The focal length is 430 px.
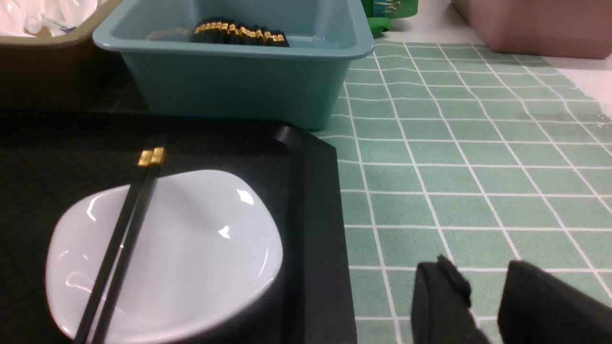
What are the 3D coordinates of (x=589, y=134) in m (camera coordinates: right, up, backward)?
(0.289, 0.047, -0.458)

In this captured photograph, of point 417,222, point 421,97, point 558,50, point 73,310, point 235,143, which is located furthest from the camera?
point 558,50

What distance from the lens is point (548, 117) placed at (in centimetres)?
48.3

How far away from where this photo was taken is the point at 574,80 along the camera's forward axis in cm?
56.6

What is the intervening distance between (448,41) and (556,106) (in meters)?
0.213

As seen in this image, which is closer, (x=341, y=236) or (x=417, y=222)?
(x=341, y=236)

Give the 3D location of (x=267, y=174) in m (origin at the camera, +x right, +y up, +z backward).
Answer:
(-0.041, 0.005, -0.367)

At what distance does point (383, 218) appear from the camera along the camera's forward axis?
339mm

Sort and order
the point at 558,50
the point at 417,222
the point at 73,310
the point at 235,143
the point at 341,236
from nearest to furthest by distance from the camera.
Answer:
the point at 73,310, the point at 341,236, the point at 417,222, the point at 235,143, the point at 558,50

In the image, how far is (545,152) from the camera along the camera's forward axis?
42.7 cm

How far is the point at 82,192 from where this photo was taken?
33.7 cm

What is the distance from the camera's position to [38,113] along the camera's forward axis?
0.393m

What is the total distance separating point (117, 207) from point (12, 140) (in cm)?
17.7

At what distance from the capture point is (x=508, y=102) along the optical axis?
19.98 inches

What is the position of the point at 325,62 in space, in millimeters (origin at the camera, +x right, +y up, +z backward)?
(9, 98, -363)

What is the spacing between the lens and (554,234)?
337mm

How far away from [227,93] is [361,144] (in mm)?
134

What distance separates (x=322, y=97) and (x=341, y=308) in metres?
0.222

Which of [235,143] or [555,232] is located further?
[235,143]

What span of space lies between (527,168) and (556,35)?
0.293 m

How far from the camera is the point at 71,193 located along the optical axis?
1.098ft

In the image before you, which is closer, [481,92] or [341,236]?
[341,236]

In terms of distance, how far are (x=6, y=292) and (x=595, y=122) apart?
556 mm
